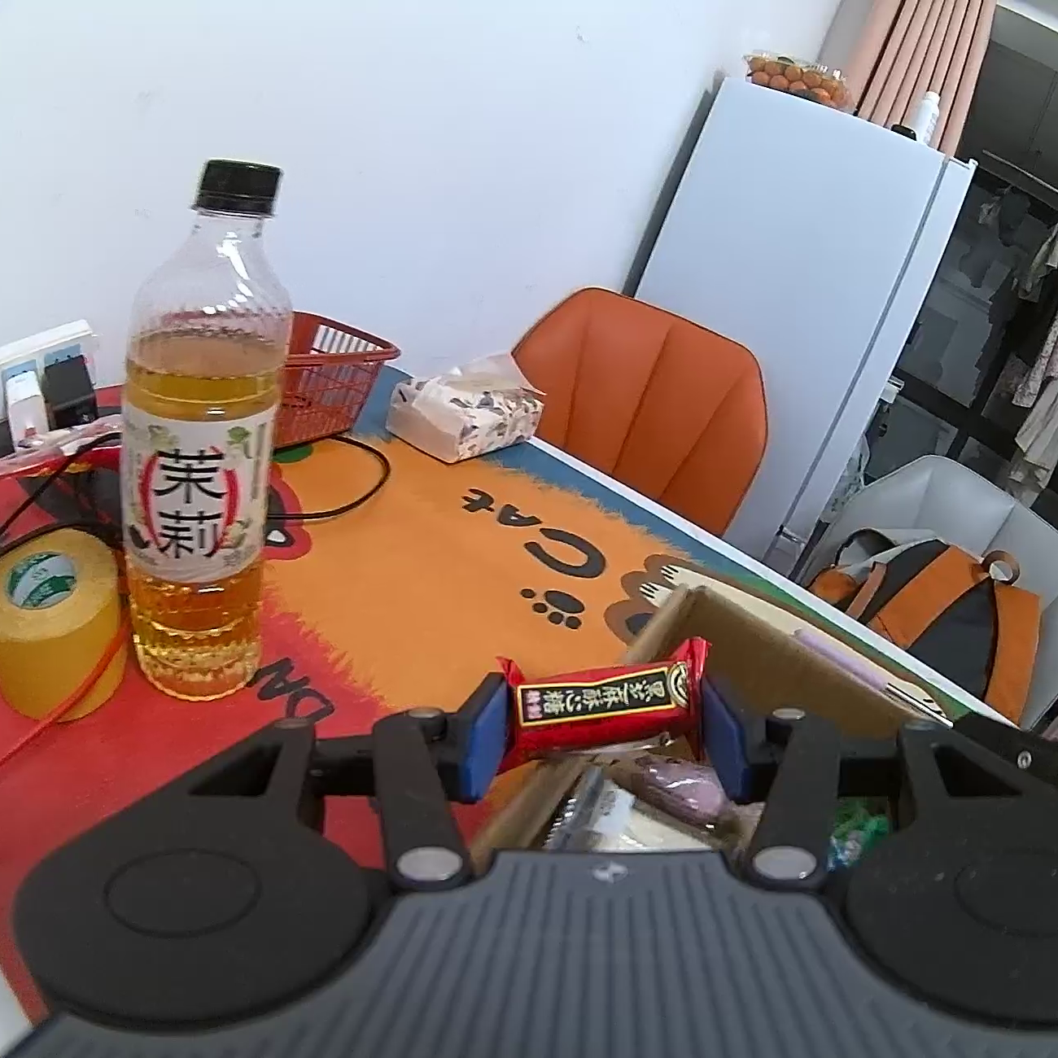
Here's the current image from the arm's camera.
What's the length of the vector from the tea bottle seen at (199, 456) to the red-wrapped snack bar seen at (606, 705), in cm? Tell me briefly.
The distance is about 15.9cm.
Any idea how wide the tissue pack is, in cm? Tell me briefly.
About 8.4cm across.
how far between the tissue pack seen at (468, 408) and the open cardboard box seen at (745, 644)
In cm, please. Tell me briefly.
The distance is about 36.6cm.
